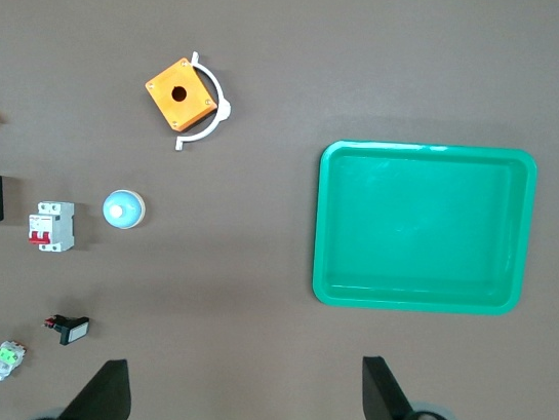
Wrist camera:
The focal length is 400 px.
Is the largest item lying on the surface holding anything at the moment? No, it is empty.
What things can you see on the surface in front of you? I can see a green tray, a yellow-orange block with a dark hole and a curved white piece by it, a white circuit breaker, a round blue-and-white piece, a small black part, a small white-and-green part and the edge of a dark object.
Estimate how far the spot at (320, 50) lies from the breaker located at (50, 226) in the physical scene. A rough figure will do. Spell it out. fifty centimetres
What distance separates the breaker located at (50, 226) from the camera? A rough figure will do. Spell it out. fifty-nine centimetres
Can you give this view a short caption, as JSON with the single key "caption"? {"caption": "A green tray and assorted small electrical parts on a grey surface"}
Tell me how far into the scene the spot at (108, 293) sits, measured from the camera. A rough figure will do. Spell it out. sixty-seven centimetres
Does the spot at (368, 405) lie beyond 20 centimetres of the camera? no
